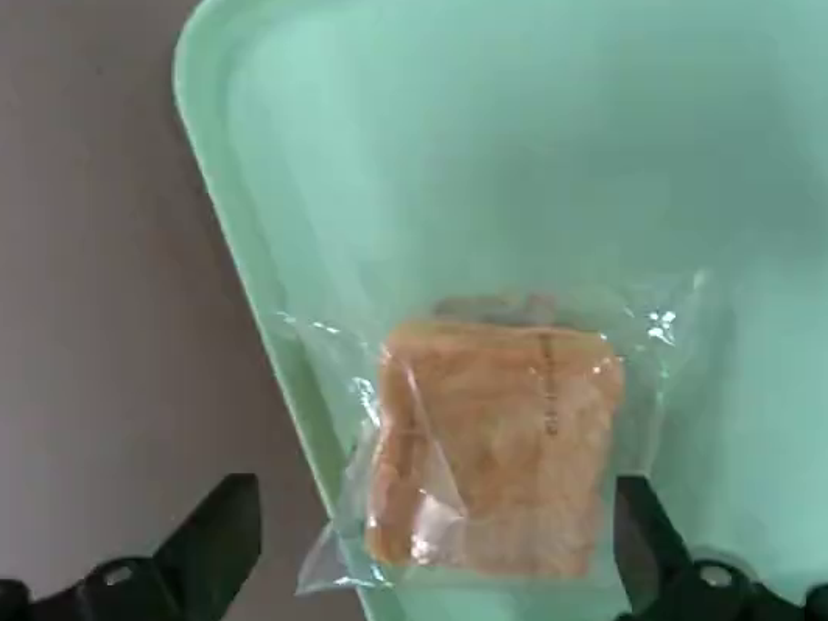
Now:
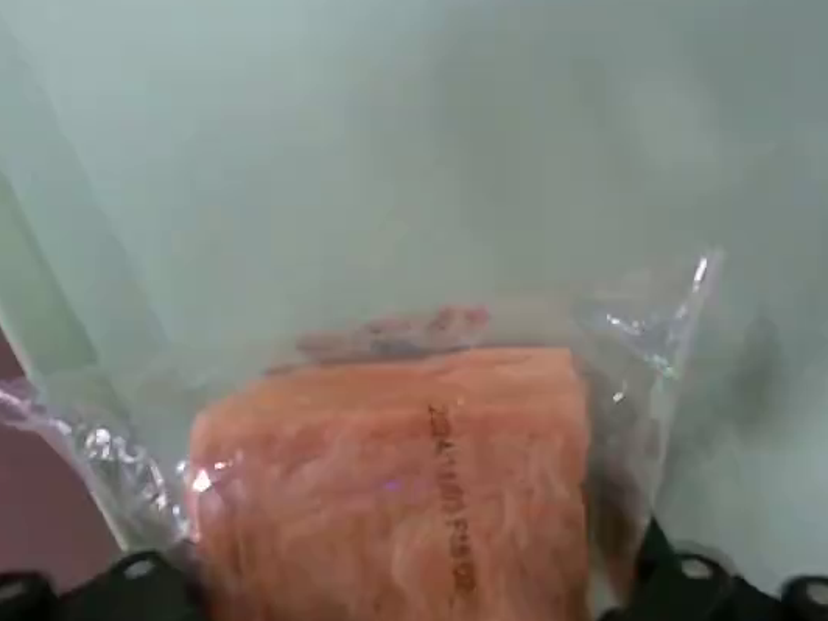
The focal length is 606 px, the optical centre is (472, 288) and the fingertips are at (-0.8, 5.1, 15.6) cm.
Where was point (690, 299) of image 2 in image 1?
[686, 302]
